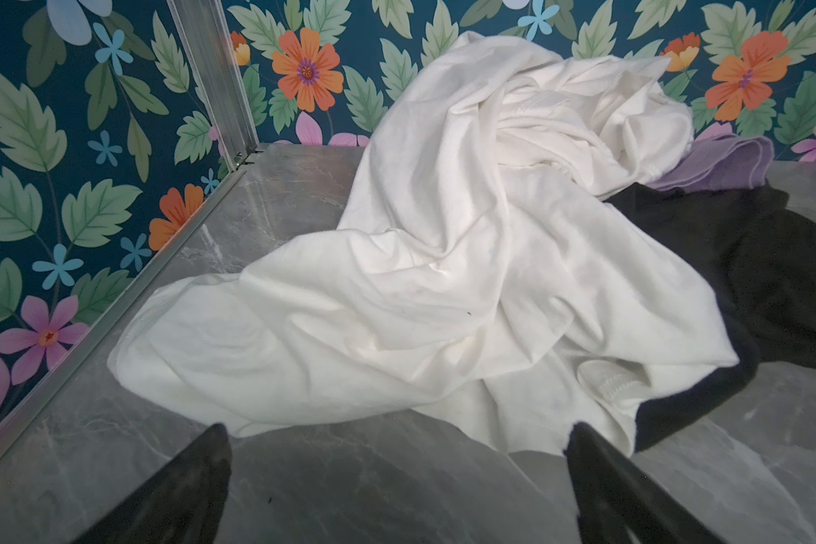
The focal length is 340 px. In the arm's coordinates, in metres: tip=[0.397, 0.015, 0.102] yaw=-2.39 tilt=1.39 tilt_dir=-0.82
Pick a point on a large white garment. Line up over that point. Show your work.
Large white garment: at (460, 257)
Going straight down, the gripper lands at: (403, 543)
Gap right in the image ≈ 0.036 m
Gap up in the image ≈ 0.117 m
Image right, in the arm's axes = (cos(yaw), sin(yaw)) = (cos(-2.39), sin(-2.39)) = (-0.731, -0.683)
Image up, in the arm's axes = (-sin(yaw), cos(yaw)) = (0.683, -0.731)
Move = gap right * image right + gap up * image up = 0.036 * (-0.731, -0.683) + 0.117 * (0.683, -0.731) = (0.054, -0.110) m
Goal = tip + move = (0.397, 0.015) + (0.054, -0.110) = (0.451, -0.095) m
Distance to move = sqrt(0.054^2 + (-0.110)^2) = 0.123 m
Lined up already (within 0.02 m)? 0.123 >= 0.02, so no
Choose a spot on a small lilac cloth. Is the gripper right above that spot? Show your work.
Small lilac cloth: at (723, 163)
Going straight down, the gripper lands at: (403, 543)
Gap right in the image ≈ 0.206 m
Gap up in the image ≈ 0.155 m
Image right, in the arm's axes = (cos(yaw), sin(yaw)) = (cos(-2.39), sin(-2.39)) = (-0.731, -0.683)
Image up, in the arm's axes = (-sin(yaw), cos(yaw)) = (0.683, -0.731)
Move = gap right * image right + gap up * image up = 0.206 * (-0.731, -0.683) + 0.155 * (0.683, -0.731) = (-0.045, -0.254) m
Goal = tip + move = (0.397, 0.015) + (-0.045, -0.254) = (0.352, -0.239) m
Distance to move = sqrt((-0.045)^2 + (-0.254)^2) = 0.258 m
Lined up (within 0.02 m)? 0.258 >= 0.02, so no
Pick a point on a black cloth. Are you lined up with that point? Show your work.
Black cloth: at (750, 267)
Going straight down, the gripper lands at: (403, 543)
Gap right in the image ≈ 0.200 m
Gap up in the image ≈ 0.102 m
Image right, in the arm's axes = (cos(yaw), sin(yaw)) = (cos(-2.39), sin(-2.39)) = (-0.731, -0.683)
Image up, in the arm's axes = (-sin(yaw), cos(yaw)) = (0.683, -0.731)
Move = gap right * image right + gap up * image up = 0.200 * (-0.731, -0.683) + 0.102 * (0.683, -0.731) = (-0.077, -0.211) m
Goal = tip + move = (0.397, 0.015) + (-0.077, -0.211) = (0.320, -0.196) m
Distance to move = sqrt((-0.077)^2 + (-0.211)^2) = 0.225 m
Lined up (within 0.02 m)? 0.225 >= 0.02, so no
